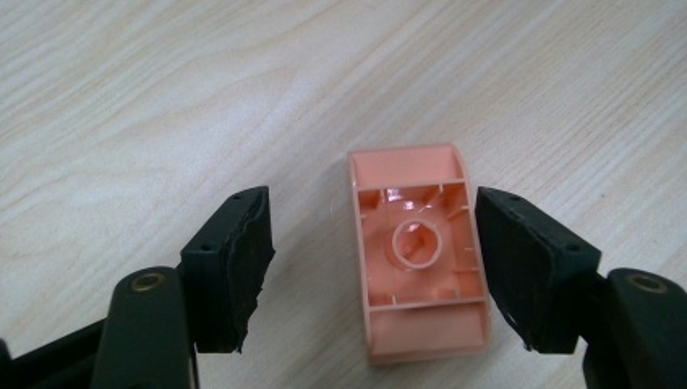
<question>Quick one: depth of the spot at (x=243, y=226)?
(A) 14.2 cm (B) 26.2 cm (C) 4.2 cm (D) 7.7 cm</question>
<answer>(D)</answer>
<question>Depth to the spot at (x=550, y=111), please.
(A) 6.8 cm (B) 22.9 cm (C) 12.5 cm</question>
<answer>(C)</answer>
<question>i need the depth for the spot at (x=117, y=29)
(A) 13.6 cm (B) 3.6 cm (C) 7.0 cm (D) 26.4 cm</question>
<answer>(A)</answer>
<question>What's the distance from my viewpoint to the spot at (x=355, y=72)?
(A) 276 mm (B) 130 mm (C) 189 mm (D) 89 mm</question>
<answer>(B)</answer>
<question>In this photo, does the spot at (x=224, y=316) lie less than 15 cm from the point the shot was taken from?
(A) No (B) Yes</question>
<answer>(B)</answer>
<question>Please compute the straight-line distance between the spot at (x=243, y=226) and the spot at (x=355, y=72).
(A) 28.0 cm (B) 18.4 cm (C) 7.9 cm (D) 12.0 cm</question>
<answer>(C)</answer>
